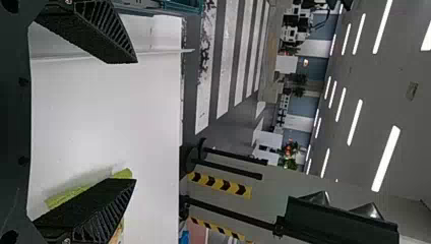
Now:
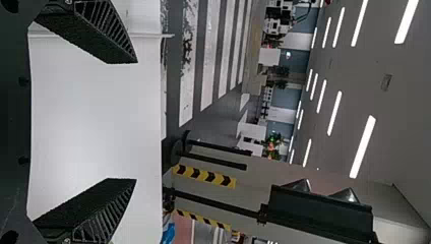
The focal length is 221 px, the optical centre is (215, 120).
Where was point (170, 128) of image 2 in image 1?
[186, 136]
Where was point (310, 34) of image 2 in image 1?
[329, 40]
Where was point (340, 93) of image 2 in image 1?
[360, 101]
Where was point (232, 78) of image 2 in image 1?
[248, 86]
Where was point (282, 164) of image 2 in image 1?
[298, 174]
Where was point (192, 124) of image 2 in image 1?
[208, 132]
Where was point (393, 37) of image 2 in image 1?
[419, 44]
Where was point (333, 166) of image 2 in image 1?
[354, 177]
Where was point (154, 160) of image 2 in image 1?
[171, 170]
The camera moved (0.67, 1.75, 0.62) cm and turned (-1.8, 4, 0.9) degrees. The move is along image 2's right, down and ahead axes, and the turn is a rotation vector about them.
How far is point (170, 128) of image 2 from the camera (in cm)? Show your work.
Match in image 1: (186, 136)
Lens distortion: small
Corrected for the turn = (186, 136) rotated by (1.8, -4, -0.9) degrees = (170, 130)
Parallax in y = 130 − 128 = 2 px, too small to triangulate
Estimated depth ≈ 249.5 cm
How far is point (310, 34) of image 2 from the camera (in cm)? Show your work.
Match in image 1: (329, 40)
Lens distortion: small
Corrected for the turn = (329, 40) rotated by (1.8, -4, -0.9) degrees = (310, 33)
Parallax in y = 33 − 34 = -1 px, too small to triangulate
Estimated depth ≈ 1350.7 cm
